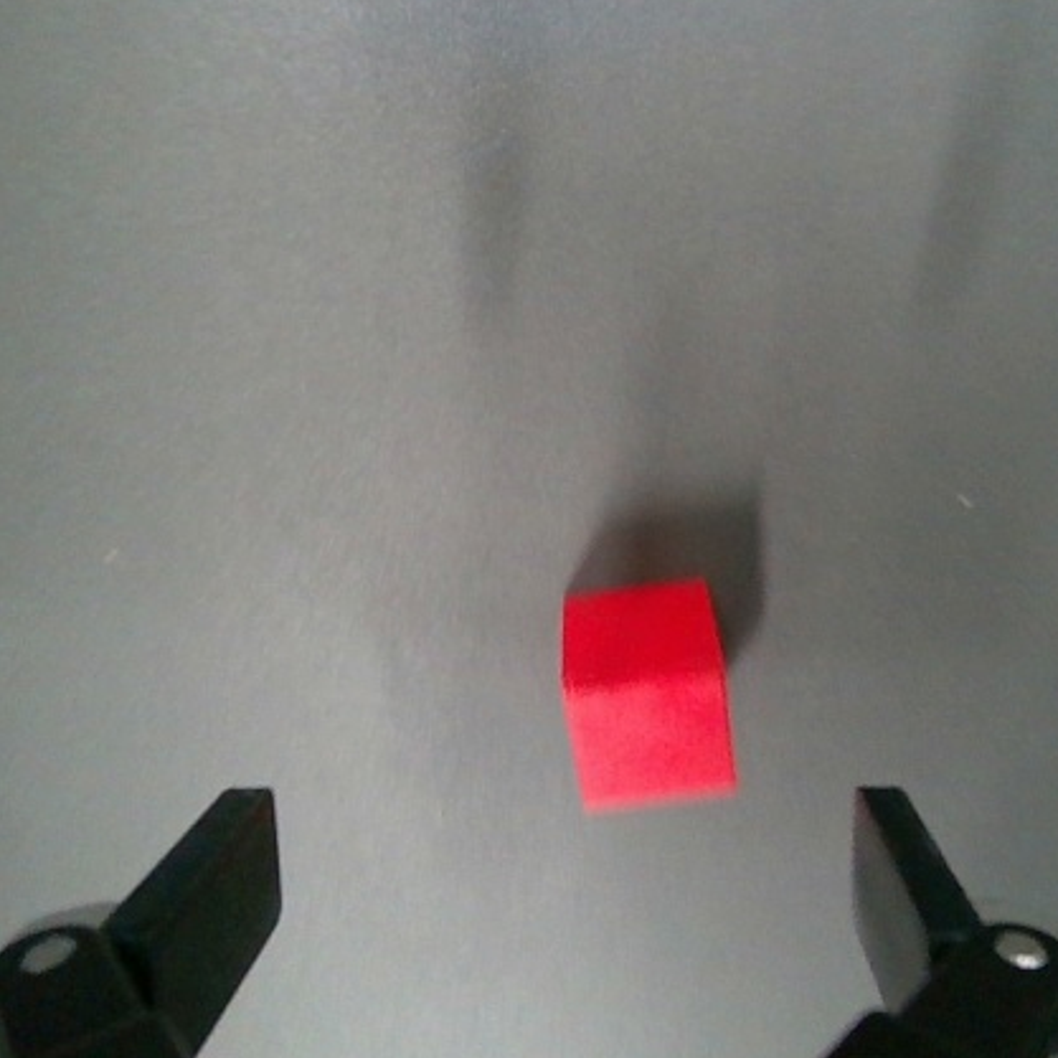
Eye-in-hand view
Q: Give me the width of the red cube, please.
A: Around 33 millimetres.
Q: How long is the red cube, measured along its longest visible side?
A: Around 49 millimetres.
Q: Tell me how far into the scene the red cube sits, measured from the camera.
A: Around 207 millimetres.
